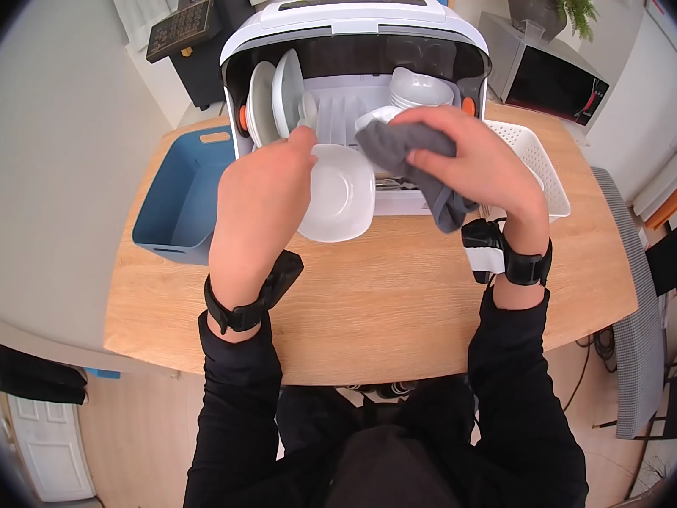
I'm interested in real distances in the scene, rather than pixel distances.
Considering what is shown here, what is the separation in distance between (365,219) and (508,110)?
0.571 m

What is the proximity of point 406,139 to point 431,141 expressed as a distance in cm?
2.3

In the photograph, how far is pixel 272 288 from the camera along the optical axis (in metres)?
0.235

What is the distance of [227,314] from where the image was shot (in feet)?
0.619

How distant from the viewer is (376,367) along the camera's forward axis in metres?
0.322

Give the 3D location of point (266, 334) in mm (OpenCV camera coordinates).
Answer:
(-79, 89, 270)

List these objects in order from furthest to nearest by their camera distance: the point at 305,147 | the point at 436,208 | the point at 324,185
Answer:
the point at 324,185, the point at 436,208, the point at 305,147

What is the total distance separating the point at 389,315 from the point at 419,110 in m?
0.259

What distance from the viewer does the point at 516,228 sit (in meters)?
0.180

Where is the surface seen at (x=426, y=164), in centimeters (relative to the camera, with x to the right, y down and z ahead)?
(7.8, -7.9, 21.2)

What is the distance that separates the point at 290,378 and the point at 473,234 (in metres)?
0.293

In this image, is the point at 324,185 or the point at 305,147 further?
the point at 324,185

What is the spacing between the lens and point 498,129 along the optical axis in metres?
0.369

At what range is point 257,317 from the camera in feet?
0.702

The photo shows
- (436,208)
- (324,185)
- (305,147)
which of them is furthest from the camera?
(324,185)

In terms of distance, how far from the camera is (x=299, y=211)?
201 millimetres

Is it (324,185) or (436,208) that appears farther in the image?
(324,185)

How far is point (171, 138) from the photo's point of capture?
1.935 ft

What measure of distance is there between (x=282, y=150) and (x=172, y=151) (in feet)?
1.239

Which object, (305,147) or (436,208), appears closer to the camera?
(305,147)

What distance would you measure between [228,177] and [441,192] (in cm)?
18.6

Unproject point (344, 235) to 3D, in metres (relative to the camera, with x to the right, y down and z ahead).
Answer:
(0.007, -0.020, 0.279)

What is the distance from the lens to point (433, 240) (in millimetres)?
388
